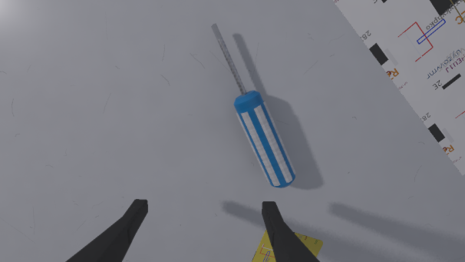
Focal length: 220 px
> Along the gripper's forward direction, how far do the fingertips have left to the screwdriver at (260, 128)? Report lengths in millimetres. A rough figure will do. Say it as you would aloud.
seventeen millimetres
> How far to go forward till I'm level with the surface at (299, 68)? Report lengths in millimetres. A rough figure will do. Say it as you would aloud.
thirty-seven millimetres
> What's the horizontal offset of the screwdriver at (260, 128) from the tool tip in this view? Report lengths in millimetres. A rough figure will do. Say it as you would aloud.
thirty-eight millimetres to the right
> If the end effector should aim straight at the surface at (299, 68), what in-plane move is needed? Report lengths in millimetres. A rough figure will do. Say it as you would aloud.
sixty-nine millimetres to the right, ninety-one millimetres up
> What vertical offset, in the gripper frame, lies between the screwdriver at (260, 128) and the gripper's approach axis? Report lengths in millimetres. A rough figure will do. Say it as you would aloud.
forty-nine millimetres up
